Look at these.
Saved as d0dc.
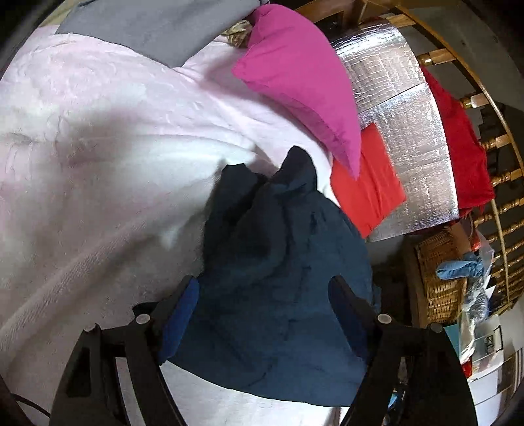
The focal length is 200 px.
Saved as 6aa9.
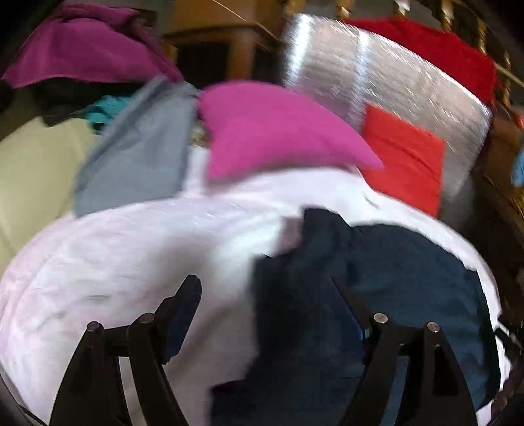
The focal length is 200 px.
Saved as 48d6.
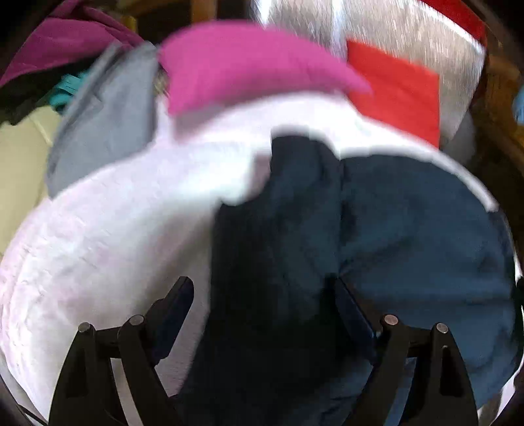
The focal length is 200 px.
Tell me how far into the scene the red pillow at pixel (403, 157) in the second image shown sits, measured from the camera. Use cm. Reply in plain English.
Roughly 57.6 cm from the viewpoint.
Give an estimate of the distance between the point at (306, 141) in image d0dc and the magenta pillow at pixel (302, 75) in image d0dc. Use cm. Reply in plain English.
17.2 cm
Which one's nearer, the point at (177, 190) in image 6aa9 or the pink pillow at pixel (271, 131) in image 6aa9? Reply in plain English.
The pink pillow at pixel (271, 131) in image 6aa9 is closer.
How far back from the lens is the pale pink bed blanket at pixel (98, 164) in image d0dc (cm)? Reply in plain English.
I'd say 11.6 cm.
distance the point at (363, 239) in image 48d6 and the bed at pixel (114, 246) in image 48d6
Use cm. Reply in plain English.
Around 23.9 cm.
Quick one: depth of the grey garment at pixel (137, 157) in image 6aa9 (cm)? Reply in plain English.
34.1 cm, roughly.
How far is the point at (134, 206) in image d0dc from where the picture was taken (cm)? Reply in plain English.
About 13.7 cm from the camera.
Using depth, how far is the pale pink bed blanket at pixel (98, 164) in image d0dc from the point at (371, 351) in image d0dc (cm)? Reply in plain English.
Close to 20.9 cm.
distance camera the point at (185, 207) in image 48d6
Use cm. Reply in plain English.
That's 21.4 cm.
